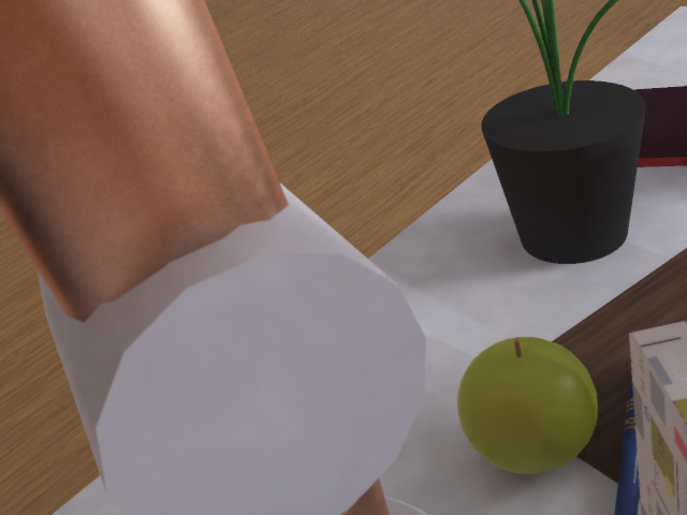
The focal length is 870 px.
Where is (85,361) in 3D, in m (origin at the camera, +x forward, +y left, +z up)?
(0.255, 0.076, -0.030)

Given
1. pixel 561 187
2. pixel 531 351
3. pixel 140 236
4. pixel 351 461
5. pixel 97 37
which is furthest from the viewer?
pixel 561 187

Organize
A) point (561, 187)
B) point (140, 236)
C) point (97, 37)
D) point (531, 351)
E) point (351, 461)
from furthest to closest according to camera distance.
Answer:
point (561, 187) → point (531, 351) → point (351, 461) → point (140, 236) → point (97, 37)

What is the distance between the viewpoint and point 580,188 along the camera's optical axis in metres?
0.578

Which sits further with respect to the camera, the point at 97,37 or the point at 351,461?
the point at 351,461

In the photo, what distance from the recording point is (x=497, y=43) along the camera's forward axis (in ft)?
9.397

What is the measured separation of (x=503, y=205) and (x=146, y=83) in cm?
52.5

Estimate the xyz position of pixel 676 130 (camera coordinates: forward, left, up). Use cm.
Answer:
(73.8, -28.3, 10.8)

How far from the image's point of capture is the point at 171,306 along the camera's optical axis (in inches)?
9.08

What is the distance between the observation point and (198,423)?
0.819 ft

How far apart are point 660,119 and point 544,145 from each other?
0.244m

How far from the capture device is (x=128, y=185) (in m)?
0.230

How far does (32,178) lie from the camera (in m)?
0.229

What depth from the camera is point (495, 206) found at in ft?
2.349

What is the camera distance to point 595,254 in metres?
0.619

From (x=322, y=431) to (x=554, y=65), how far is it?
38.8 centimetres

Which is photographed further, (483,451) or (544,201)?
(544,201)

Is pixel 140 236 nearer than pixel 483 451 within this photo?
Yes

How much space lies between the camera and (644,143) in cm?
73.2

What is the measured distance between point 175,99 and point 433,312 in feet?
1.333

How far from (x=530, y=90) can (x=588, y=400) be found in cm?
28.5

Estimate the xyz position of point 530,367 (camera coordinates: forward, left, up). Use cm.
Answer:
(44.2, -9.5, -5.6)

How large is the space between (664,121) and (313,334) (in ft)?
1.949
